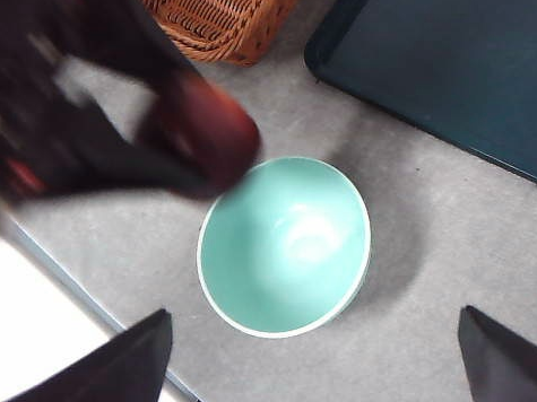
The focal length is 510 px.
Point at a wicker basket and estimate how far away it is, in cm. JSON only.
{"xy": [222, 8], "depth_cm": 47.5}
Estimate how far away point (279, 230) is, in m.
0.389
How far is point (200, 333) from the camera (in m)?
0.385
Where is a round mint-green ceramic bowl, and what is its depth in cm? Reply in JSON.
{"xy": [285, 242], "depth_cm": 38.8}
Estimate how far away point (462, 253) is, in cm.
34.3
